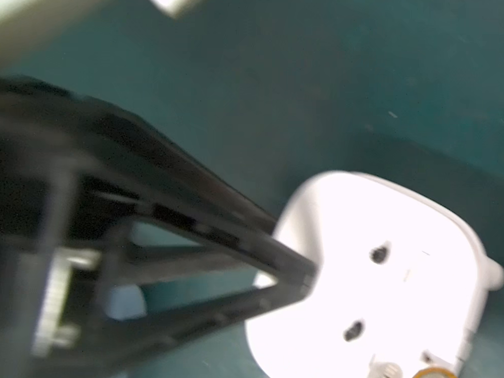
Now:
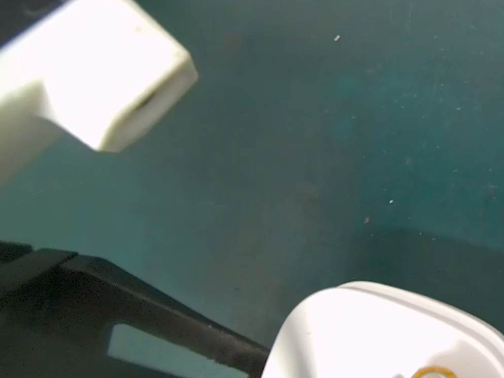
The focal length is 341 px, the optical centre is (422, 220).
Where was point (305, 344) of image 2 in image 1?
[312, 211]
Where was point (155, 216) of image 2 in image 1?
[163, 95]
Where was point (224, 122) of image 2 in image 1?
[237, 12]
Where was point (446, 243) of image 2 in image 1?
[437, 156]
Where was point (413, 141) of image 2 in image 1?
[419, 63]
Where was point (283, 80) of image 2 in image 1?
out of view
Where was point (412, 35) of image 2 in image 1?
out of view
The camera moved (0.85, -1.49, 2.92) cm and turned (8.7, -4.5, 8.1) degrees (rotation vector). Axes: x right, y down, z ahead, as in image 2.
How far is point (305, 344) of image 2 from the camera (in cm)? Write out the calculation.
Match in image 1: (312, 211)
Lens distortion: small, but non-square pixels can throw off triangulation
Depth by eye ≈ 11.5 cm
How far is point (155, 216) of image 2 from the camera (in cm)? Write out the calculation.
Match in image 1: (163, 95)
Lens distortion: small, but non-square pixels can throw off triangulation
Depth by eye ≈ 20.9 cm
